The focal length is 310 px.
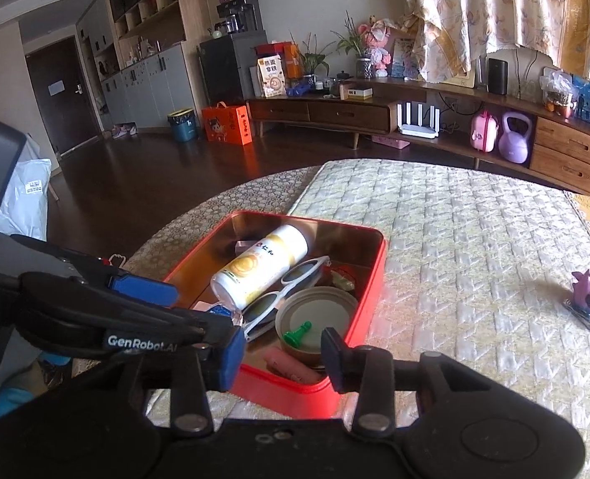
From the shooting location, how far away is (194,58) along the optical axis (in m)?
2.42

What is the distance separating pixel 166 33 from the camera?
2549mm

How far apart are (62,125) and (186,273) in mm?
5159

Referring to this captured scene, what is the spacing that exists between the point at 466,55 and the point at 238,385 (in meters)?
1.86

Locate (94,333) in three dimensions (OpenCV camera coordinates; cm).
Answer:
(-7.6, 3.5, 9.5)

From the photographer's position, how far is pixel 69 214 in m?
2.00

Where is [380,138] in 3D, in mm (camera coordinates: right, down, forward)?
(575, -684, 1969)

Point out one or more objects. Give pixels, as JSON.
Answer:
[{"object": "light stiff purple toy", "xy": [588, 291]}]

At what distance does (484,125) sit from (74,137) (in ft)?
17.18

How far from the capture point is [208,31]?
7.744ft

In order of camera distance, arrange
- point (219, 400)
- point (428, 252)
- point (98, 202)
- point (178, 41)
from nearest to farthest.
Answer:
point (219, 400)
point (428, 252)
point (98, 202)
point (178, 41)

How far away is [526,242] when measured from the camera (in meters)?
0.35

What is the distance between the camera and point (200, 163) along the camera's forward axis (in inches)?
85.49

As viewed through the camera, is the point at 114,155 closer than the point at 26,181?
No

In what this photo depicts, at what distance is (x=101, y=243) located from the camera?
1540 mm

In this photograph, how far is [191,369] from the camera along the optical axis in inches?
2.90

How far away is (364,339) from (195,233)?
317 mm

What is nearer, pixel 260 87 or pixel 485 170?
pixel 485 170
